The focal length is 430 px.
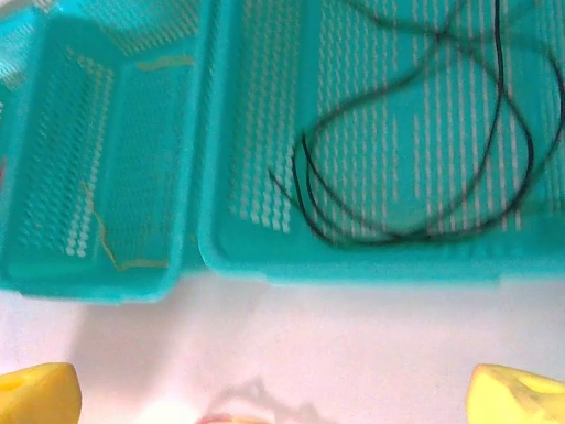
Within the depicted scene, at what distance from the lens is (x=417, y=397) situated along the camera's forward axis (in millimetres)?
323

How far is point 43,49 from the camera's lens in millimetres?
505

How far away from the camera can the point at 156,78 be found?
1.790ft

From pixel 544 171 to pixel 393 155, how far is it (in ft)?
0.37

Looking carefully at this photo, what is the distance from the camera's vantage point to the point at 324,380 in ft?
1.18

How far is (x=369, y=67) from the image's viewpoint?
0.41 metres

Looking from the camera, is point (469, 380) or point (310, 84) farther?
point (310, 84)

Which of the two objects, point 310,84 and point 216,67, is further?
point 310,84

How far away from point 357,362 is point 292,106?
240 millimetres

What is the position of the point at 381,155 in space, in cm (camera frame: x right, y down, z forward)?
(8.6, -4.9, 38.2)

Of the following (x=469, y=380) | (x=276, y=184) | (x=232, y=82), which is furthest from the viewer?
(x=276, y=184)

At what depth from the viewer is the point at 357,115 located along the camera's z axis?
1.321ft

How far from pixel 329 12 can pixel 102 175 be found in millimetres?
329

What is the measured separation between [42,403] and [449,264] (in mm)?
210

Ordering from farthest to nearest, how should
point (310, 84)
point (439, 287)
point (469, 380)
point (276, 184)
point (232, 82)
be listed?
point (310, 84) > point (276, 184) > point (232, 82) > point (439, 287) > point (469, 380)

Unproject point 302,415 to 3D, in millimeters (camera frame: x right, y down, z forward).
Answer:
(17, 173, 360)

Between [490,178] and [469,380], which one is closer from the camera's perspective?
[469,380]

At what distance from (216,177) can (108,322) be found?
26.8 cm

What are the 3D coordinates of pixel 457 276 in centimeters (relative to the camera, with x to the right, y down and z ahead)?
(9.5, 3.5, 23.6)

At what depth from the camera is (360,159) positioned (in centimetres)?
39.1

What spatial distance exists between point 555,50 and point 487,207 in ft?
0.37

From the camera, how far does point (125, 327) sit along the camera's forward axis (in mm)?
477

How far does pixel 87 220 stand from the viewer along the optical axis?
52.3cm
